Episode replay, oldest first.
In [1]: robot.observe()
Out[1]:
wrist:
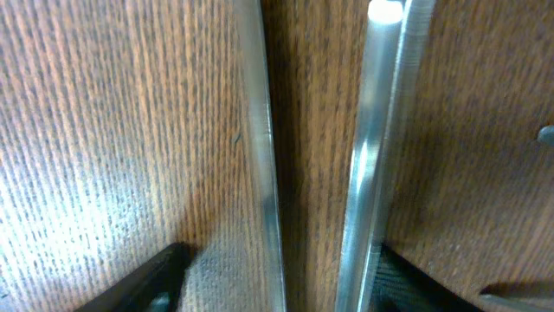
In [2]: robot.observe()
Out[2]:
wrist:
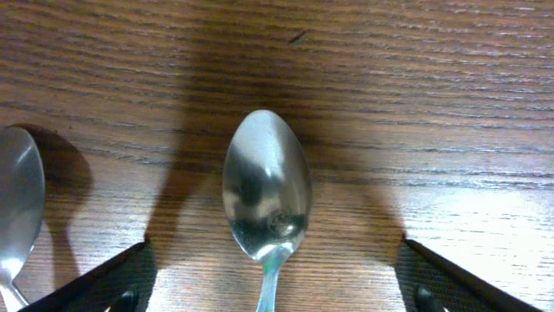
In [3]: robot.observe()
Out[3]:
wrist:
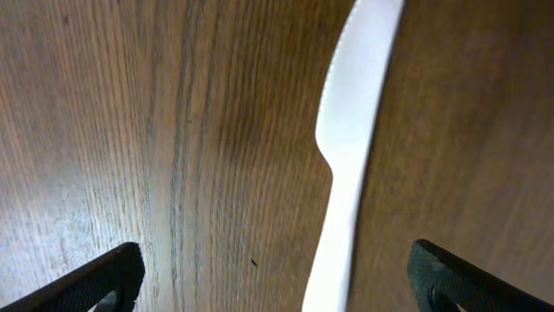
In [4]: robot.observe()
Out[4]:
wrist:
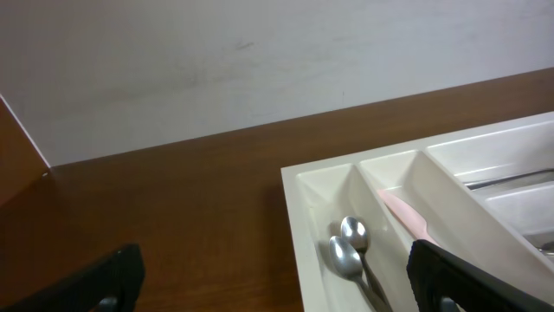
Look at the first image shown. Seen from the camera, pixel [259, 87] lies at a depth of 7.4 centimeters.
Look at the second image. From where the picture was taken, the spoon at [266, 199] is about 7.7 centimeters away.
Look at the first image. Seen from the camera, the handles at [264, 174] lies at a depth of 8.4 centimeters.
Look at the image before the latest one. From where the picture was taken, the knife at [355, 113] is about 11.4 centimeters away.
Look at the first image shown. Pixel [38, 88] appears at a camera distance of 7.3 centimeters.
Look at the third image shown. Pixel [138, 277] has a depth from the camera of 9.2 centimeters.
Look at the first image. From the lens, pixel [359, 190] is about 8.7 centimeters away.
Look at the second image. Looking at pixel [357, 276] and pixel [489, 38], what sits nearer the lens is pixel [489, 38].
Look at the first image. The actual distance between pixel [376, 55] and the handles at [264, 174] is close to 4.5 centimeters.
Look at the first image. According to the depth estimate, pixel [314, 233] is 9.3 centimeters from the camera.
